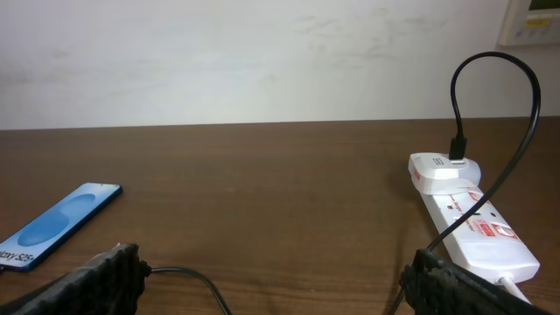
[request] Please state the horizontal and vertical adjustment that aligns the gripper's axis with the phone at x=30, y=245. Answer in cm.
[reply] 30.0 centimeters to the left and 16.8 centimeters down
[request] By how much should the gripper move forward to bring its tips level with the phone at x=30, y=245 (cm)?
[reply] approximately 19.1 centimeters
